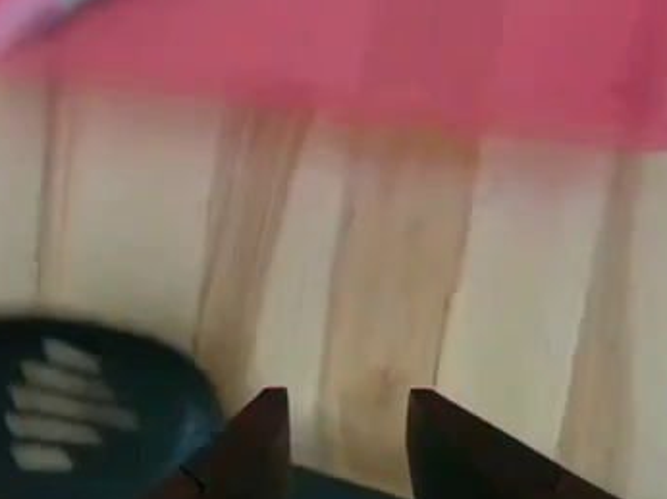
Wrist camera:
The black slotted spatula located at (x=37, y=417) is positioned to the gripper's left.
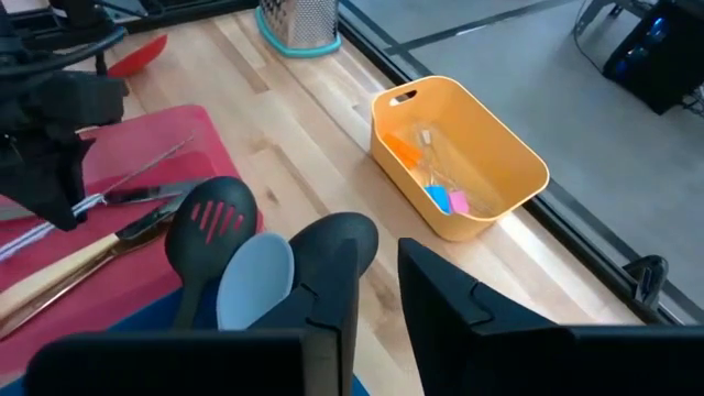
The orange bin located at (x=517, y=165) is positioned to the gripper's right.
